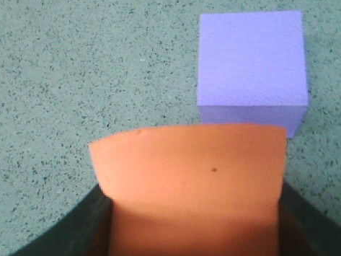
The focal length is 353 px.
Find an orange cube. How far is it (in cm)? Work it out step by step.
Location: (192, 200)
Edge pixels: (112, 216), (277, 216)
Size in the image = 277 − 112 = 165 px
Physical size ≈ 4.6 cm
Depth = focal length × physical size / size in the image = 353 × 4.6 / 165 = 9.8 cm
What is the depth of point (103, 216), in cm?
9.2
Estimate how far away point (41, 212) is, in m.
0.248
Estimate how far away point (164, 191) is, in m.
0.097
